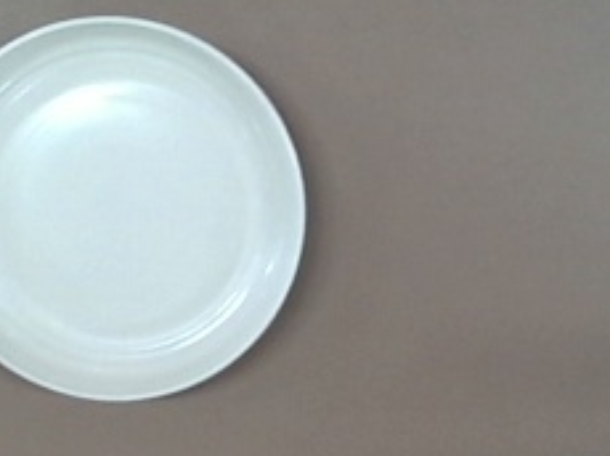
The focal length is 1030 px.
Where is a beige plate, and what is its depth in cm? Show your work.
Location: (112, 208)
Edges: (112, 17), (112, 401)
Apparent size = 401 - 17 = 384 px
Real size ≈ 20.3 cm
Depth = focal length * real size / apparent size = 1030 * 20.3 / 384 = 54.5 cm
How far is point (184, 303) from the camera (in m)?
0.560
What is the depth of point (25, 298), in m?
0.558
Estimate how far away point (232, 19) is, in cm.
53.4
